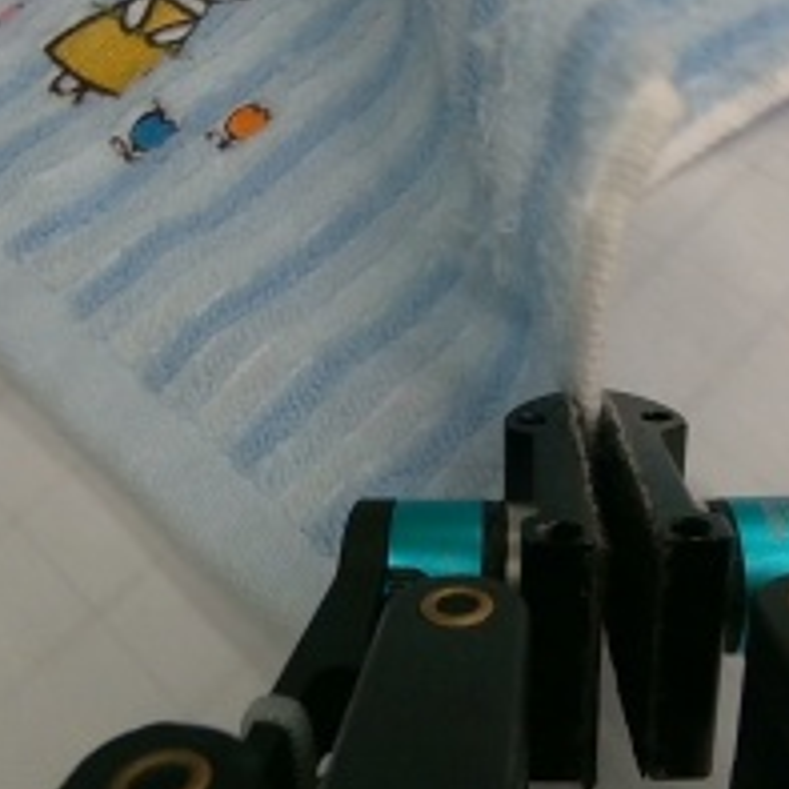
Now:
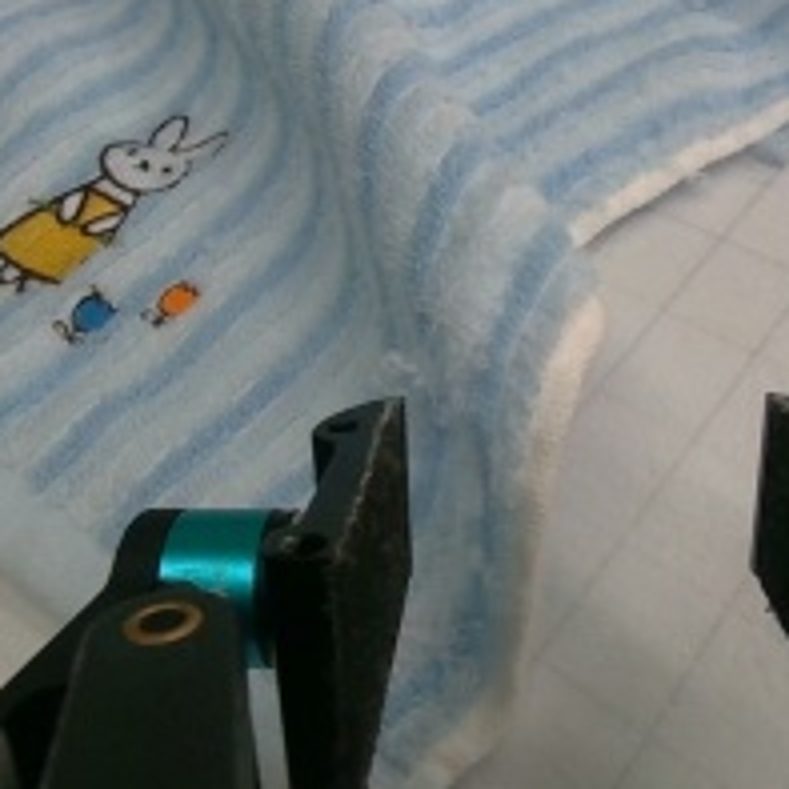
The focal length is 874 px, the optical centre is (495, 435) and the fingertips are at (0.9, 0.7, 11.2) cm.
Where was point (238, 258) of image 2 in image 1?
[318, 80]
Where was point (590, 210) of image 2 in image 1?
[756, 83]
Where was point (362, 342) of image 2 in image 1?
[451, 182]
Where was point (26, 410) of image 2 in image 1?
[73, 230]
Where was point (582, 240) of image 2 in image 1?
[740, 121]
